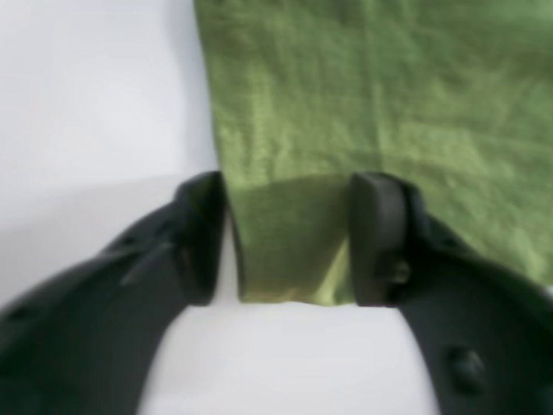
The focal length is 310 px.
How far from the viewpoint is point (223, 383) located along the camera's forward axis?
0.12 meters

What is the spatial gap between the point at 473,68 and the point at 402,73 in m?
0.03

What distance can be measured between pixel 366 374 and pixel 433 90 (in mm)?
112

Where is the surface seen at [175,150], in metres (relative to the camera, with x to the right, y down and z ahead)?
(-0.034, -0.019, 0.110)

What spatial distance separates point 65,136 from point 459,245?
126 millimetres

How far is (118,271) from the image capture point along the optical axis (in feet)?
0.23

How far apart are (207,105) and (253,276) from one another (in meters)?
0.06

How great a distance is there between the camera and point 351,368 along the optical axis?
0.399 ft

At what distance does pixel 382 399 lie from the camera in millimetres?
124

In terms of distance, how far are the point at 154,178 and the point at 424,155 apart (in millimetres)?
95

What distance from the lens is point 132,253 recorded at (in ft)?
0.24

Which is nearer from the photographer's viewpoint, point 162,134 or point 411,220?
point 411,220

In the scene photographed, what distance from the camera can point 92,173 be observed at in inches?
4.42

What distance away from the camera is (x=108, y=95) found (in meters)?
0.11

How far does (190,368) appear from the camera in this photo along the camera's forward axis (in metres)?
0.12

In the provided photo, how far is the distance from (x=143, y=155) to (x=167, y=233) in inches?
1.60

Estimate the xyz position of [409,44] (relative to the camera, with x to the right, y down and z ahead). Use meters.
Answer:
(0.050, -0.061, 0.114)

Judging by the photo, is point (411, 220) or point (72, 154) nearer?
point (411, 220)

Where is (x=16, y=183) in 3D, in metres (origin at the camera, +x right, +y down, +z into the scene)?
(-0.091, -0.009, 0.114)

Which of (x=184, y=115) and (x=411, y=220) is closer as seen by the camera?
(x=411, y=220)

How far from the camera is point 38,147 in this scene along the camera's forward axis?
0.11 m
